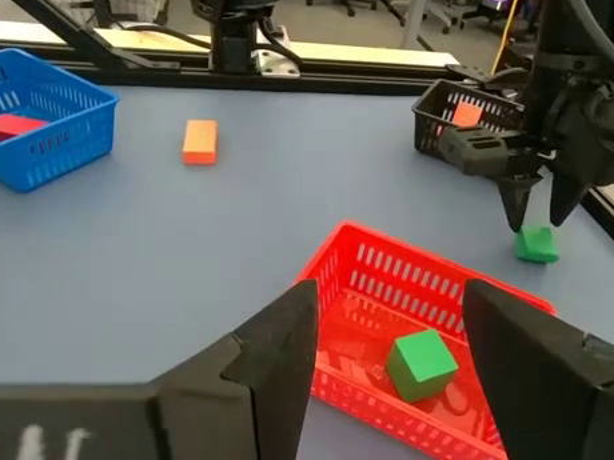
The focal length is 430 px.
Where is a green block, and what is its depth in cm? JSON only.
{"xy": [422, 366], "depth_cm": 25.8}
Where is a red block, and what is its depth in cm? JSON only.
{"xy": [7, 126], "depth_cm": 39.0}
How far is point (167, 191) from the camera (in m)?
0.38
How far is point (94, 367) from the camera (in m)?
0.26
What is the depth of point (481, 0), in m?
3.68
